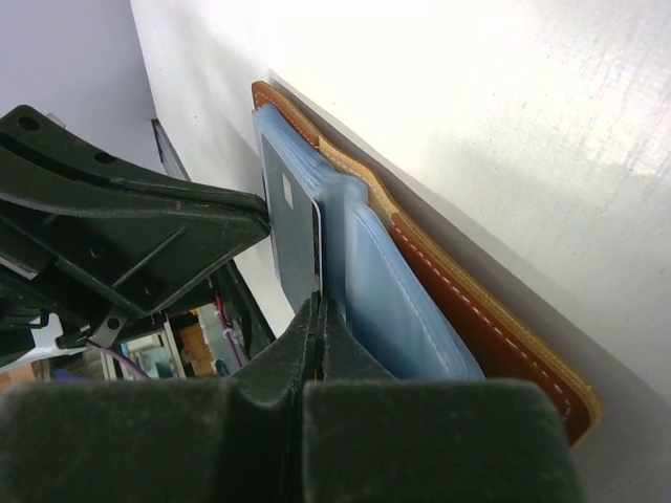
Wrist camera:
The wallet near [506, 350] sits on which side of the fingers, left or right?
Right.
